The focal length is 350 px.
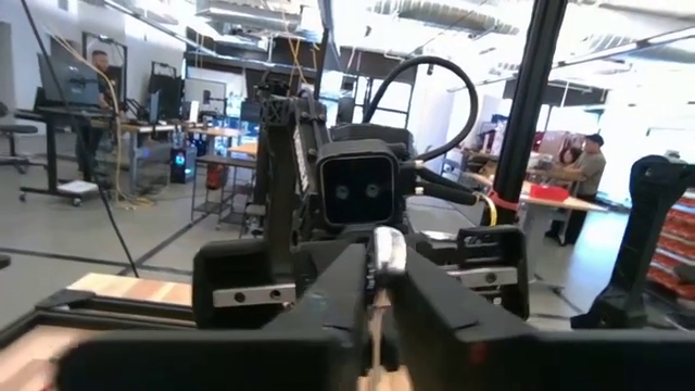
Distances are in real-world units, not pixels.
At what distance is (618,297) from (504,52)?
4817 mm

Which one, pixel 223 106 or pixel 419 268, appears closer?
pixel 419 268

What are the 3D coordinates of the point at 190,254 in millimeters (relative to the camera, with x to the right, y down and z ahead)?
(-1315, 458, 2885)

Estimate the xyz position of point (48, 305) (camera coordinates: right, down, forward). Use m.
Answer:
(-0.517, 0.183, 0.596)

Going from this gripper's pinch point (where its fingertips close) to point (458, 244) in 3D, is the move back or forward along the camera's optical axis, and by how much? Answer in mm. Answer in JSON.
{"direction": "forward", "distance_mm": 99}

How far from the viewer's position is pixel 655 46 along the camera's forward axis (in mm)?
3753

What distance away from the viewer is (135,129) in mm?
3967

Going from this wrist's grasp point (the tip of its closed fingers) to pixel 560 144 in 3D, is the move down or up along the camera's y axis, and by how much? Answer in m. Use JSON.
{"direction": "up", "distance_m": 0.620}

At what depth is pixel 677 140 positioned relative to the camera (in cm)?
400.4

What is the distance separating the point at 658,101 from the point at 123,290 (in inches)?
218.67

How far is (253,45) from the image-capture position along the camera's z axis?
5.027 m

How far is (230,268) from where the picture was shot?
0.204m

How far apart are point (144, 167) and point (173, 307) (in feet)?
14.104

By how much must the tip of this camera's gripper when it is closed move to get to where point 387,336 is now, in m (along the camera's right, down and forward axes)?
(0.003, 0.030, 0.017)

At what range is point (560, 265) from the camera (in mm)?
3765

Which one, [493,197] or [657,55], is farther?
[657,55]

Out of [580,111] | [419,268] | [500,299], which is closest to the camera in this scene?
[419,268]

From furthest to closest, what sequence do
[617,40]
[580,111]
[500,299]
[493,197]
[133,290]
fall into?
[580,111] > [617,40] > [133,290] > [493,197] > [500,299]

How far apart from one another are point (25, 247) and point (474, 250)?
136.43 inches

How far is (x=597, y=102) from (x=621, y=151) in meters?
0.799

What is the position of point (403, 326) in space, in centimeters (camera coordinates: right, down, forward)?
(1.4, 3.4, 9.4)

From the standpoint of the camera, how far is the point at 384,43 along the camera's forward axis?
479.5 cm

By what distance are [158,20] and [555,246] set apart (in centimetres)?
605.4

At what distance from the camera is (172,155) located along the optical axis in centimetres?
474.9

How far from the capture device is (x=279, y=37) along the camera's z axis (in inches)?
195.18

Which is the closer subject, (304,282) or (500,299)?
(304,282)

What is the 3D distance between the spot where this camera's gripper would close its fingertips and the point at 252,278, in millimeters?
121
